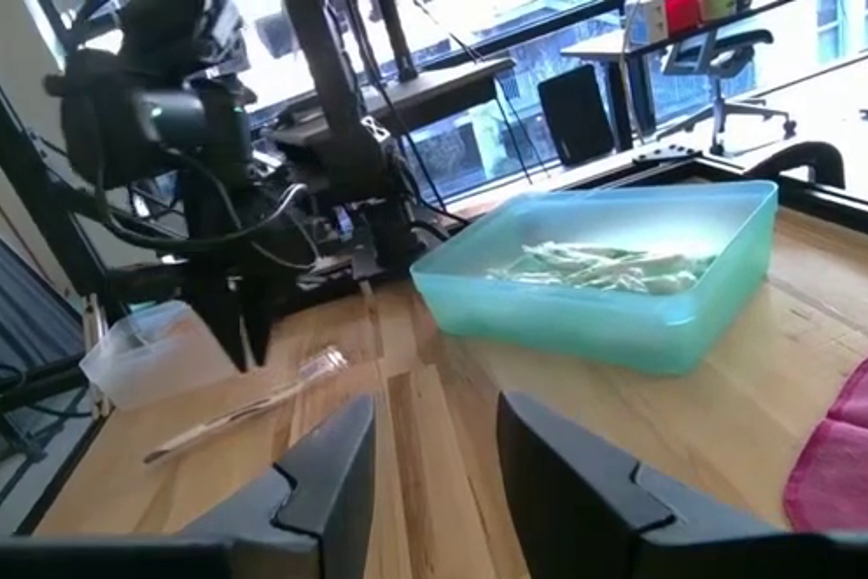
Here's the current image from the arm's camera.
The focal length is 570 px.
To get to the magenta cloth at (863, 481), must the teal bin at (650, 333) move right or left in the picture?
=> right
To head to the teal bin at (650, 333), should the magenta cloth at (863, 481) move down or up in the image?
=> up
